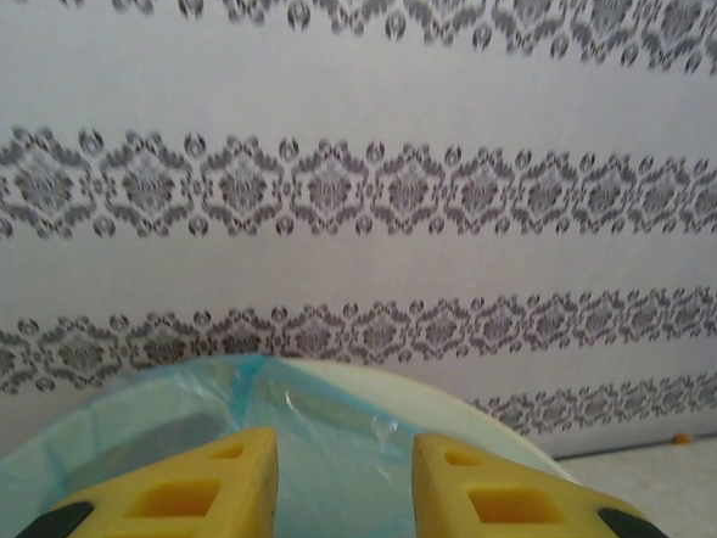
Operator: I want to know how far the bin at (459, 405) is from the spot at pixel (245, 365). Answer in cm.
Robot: ~10.3 cm
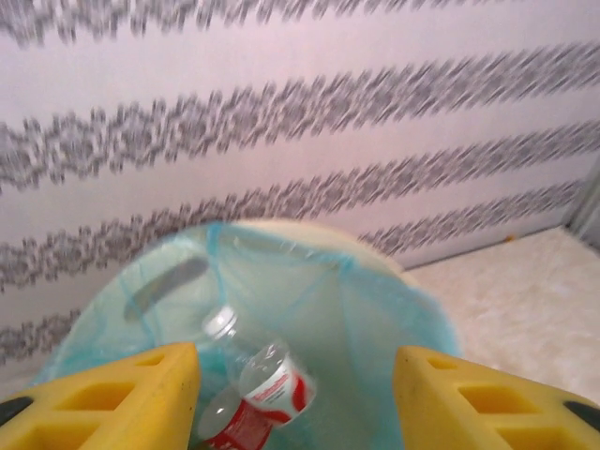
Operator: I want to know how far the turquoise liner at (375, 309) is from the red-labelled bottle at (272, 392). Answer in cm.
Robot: ~12.7 cm
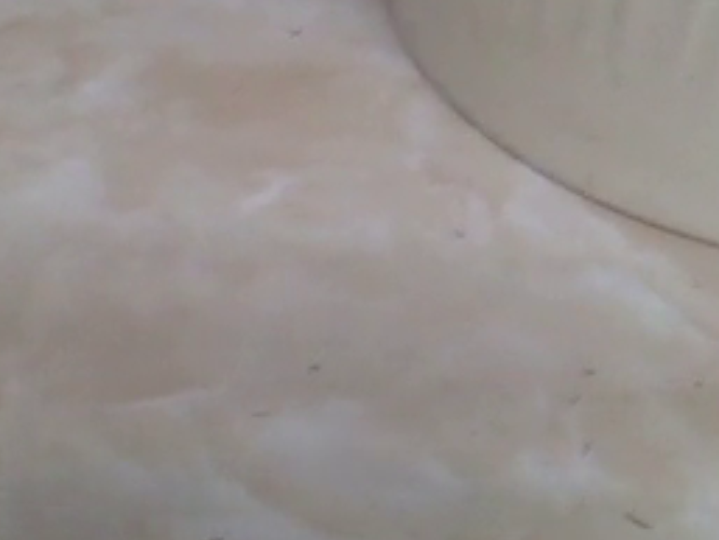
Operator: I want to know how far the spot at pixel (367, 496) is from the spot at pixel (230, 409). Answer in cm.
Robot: ~3.3 cm
